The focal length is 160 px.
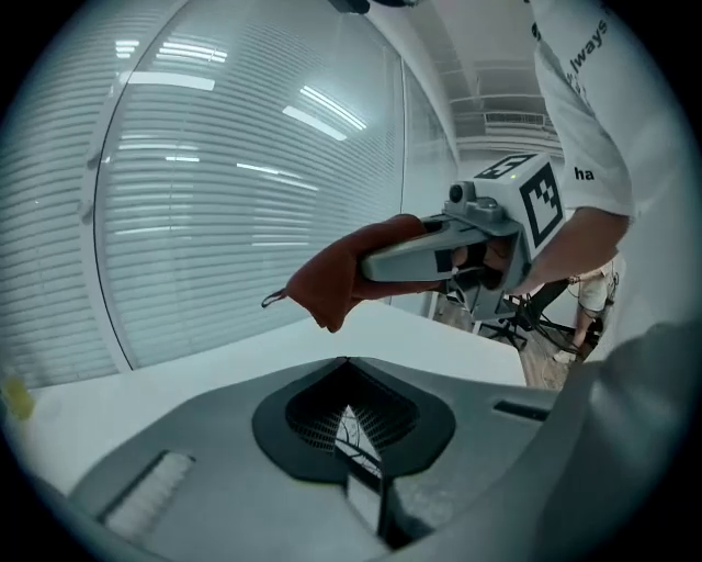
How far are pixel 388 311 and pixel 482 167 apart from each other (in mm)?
2976

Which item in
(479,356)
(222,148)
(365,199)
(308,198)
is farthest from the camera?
(365,199)

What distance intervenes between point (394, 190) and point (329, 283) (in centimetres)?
80.5

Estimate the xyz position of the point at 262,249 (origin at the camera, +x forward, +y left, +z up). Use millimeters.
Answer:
(381, 223, 75)

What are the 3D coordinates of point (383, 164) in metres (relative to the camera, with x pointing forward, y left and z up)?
(0.667, -0.145, 0.534)

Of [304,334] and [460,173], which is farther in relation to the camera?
[460,173]

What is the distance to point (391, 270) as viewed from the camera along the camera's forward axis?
135 mm

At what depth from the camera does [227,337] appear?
1.138ft

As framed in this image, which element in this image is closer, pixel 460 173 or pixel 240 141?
pixel 240 141

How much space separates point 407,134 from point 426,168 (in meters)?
0.353

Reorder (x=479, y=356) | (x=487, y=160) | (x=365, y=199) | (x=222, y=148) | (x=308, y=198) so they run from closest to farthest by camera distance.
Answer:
(x=222, y=148), (x=479, y=356), (x=308, y=198), (x=365, y=199), (x=487, y=160)

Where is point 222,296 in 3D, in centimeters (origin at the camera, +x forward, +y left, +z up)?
(32.9, 30.4, -4.0)

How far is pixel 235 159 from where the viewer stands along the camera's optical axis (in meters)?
0.282

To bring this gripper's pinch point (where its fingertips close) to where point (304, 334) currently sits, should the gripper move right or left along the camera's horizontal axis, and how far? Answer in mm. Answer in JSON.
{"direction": "left", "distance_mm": 132}

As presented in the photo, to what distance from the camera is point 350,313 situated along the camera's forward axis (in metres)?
0.544

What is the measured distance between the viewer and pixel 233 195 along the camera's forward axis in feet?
0.995

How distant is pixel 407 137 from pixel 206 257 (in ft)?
3.708

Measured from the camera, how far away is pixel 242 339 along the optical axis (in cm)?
37.4

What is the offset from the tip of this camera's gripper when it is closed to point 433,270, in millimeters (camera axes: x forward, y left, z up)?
(22, -61, 61)

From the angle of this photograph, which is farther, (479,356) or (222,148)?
(479,356)

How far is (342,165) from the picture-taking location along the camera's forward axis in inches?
19.99

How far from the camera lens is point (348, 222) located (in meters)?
0.575

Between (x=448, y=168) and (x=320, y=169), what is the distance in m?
1.850

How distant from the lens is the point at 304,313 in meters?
0.508

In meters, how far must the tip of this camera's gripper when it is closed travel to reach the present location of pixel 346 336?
0.320

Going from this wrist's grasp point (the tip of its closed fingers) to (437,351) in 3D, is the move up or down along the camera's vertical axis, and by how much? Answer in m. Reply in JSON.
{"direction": "down", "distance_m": 0.123}

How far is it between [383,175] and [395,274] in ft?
2.396
